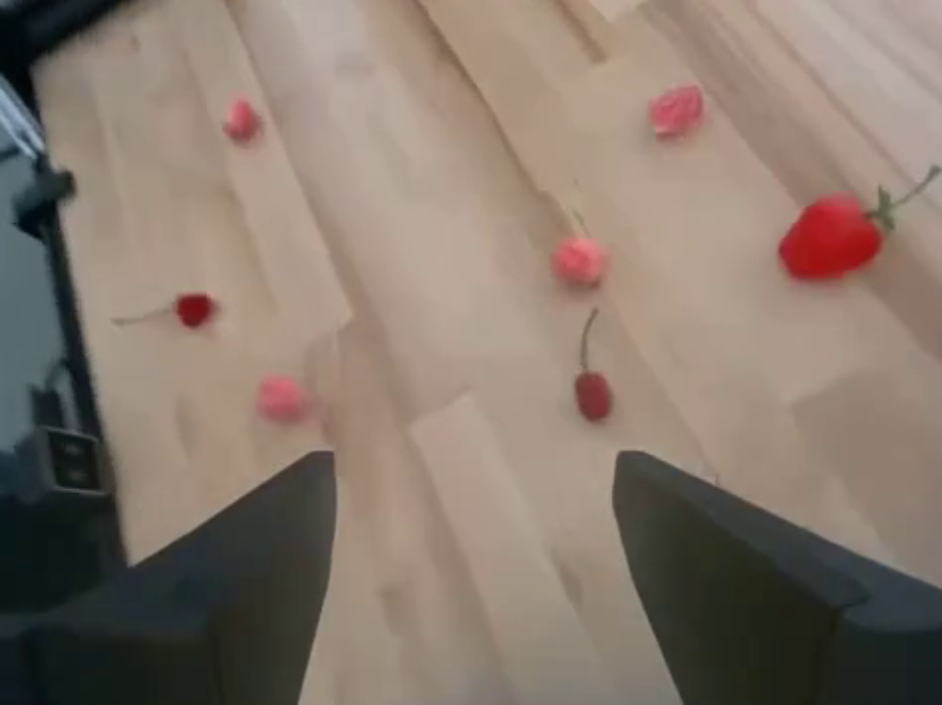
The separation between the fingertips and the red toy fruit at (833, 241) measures 28 centimetres.
